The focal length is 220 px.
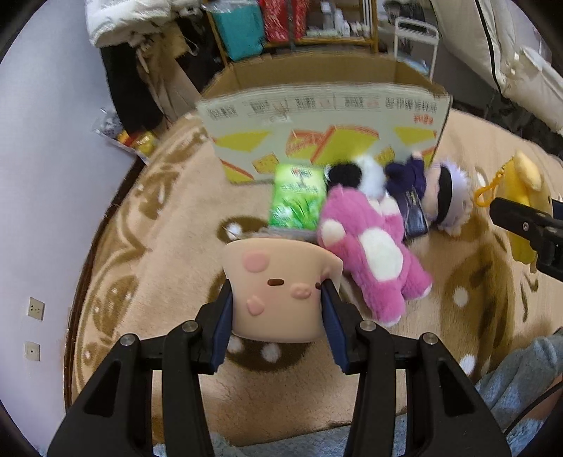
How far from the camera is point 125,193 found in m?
0.96

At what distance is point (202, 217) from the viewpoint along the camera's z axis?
0.24m

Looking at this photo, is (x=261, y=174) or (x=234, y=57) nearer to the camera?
(x=261, y=174)

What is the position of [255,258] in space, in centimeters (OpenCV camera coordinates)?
(-1.1, 1.4, 10.2)

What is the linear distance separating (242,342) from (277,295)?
0.360ft

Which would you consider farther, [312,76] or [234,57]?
[234,57]

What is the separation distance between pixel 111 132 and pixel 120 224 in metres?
0.77

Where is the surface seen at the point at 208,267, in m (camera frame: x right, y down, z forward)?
(-0.071, 0.039, 0.213)

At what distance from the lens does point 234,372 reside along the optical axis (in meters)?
0.16

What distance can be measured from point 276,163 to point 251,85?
0.500 feet

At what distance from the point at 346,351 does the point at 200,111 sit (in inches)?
8.24

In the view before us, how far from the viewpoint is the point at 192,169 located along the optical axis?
0.978ft

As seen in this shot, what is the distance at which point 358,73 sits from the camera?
236 millimetres

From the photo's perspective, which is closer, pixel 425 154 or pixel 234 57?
pixel 425 154

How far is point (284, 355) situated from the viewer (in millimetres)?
169

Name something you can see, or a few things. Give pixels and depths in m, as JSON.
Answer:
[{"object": "beige-and-brown plush rug", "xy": [176, 225], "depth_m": 0.249}]

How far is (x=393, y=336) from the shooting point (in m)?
0.07

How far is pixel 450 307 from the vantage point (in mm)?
156
